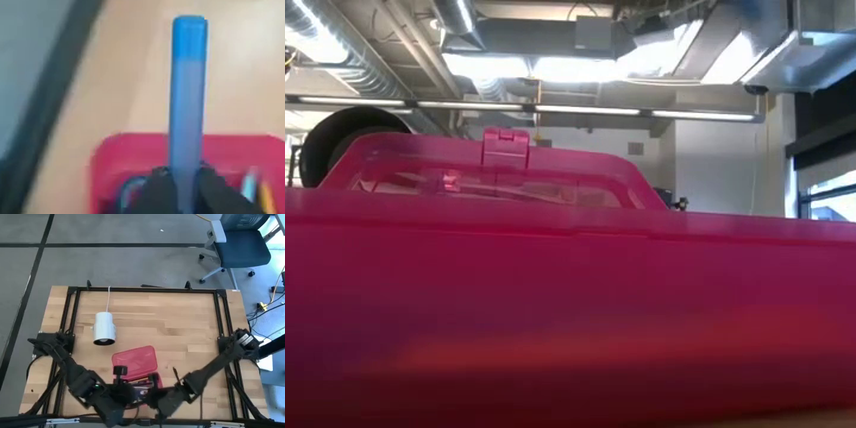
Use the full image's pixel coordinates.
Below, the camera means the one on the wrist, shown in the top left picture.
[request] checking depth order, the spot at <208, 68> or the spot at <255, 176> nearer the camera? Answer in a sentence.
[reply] It's the spot at <255, 176>.
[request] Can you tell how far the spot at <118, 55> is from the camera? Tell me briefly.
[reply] Looks like 34.1 centimetres.
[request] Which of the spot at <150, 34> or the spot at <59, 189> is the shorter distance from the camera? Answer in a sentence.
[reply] The nearer one is the spot at <59, 189>.
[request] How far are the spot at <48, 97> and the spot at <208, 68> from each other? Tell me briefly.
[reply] ~12.8 centimetres
